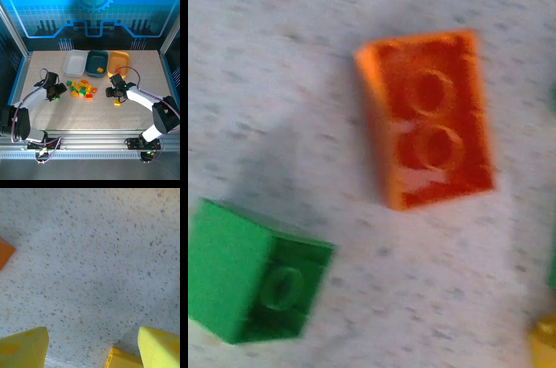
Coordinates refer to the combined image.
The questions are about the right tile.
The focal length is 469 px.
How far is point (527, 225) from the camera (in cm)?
17.3
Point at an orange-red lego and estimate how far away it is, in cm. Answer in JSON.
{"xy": [426, 116], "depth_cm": 13.5}
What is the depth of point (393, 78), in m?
0.132
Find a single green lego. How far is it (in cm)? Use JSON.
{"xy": [249, 272], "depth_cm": 11.7}
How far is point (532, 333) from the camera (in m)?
0.176
